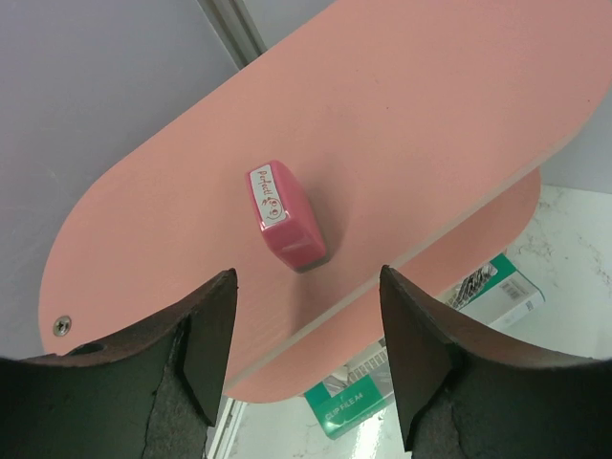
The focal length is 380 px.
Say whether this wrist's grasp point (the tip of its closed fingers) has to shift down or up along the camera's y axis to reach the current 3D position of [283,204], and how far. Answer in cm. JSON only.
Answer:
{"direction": "up", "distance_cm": 3.0}

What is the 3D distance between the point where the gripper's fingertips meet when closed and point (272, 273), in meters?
0.060

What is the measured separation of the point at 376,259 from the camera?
0.632 ft

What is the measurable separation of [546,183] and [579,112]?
1.287 feet

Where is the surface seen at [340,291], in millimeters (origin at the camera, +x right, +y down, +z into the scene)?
(15, 31, 192)

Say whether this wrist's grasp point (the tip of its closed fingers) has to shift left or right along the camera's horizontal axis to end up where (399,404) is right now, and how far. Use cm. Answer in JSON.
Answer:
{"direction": "right", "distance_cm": 3.0}

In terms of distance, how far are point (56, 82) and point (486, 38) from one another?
0.962 feet

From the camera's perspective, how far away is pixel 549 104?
19.5 centimetres

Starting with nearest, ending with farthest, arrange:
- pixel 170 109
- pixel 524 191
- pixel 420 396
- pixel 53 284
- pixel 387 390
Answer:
pixel 420 396 → pixel 53 284 → pixel 524 191 → pixel 170 109 → pixel 387 390

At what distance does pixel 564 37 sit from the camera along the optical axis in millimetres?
206

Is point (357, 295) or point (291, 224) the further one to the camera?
point (357, 295)

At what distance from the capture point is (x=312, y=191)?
0.217 m

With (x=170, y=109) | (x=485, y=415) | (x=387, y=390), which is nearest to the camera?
(x=485, y=415)

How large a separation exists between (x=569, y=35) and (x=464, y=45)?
0.054 meters

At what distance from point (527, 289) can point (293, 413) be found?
34.8cm

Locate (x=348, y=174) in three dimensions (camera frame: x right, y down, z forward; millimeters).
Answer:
(21, -32, 214)

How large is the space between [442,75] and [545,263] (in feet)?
1.270

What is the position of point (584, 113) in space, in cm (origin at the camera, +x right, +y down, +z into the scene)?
(13.9, -5.9, 18.8)

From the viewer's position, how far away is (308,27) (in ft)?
0.875

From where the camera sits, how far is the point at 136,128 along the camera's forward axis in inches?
13.49

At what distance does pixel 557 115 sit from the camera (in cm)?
19.1

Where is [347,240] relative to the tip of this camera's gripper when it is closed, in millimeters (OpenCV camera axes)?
(21, -13, 51)

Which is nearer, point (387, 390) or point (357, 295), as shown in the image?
point (357, 295)

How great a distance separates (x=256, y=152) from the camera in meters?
0.239

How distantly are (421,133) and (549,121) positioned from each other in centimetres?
6.4

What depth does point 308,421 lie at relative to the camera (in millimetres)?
509

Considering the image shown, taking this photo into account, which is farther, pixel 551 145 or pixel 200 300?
pixel 551 145
